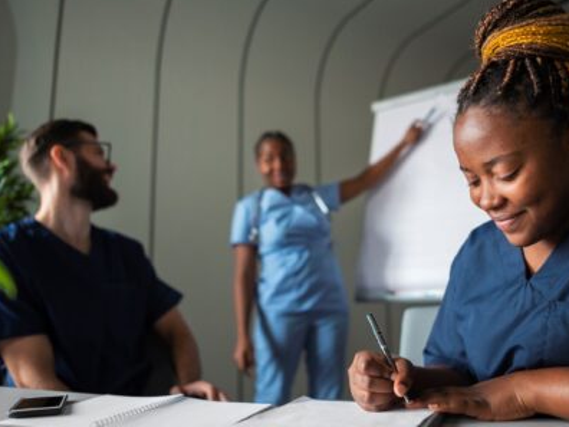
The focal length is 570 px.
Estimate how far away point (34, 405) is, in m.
0.856
